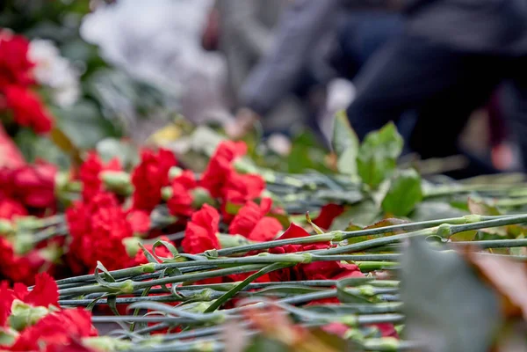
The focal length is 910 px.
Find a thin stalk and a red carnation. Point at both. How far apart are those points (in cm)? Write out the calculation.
Thin stalk: at (352, 234), depth ≈ 68.9 cm
Red carnation: at (313, 267), depth ≈ 68.4 cm
Difference across the image ≈ 3.9 cm
Depth difference = 68.9 - 68.4 = 0.5 cm
Distance = √(difference across the image² + depth difference²) = √(3.9² + 0.5²) = 3.9 cm
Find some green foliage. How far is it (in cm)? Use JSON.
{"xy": [379, 155], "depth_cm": 92.0}
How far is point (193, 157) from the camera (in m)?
1.110
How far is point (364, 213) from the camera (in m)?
0.877
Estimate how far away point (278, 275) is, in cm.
70.0
